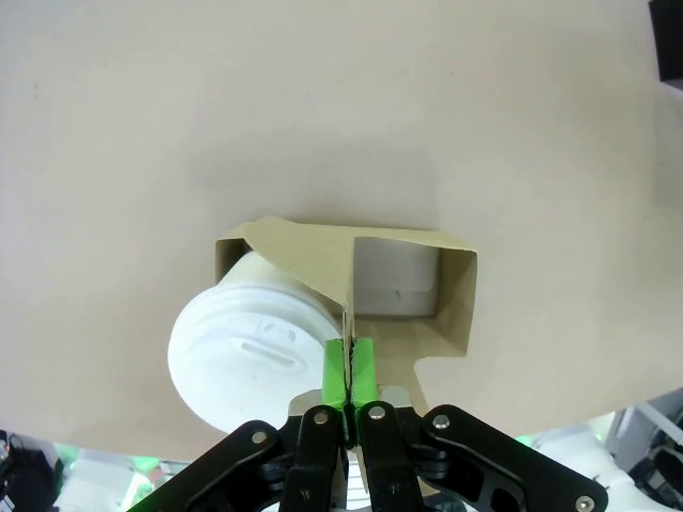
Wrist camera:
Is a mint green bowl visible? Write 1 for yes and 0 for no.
0
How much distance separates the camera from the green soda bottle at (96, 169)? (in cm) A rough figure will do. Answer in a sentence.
I can't see the green soda bottle here.
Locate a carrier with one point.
(454, 304)
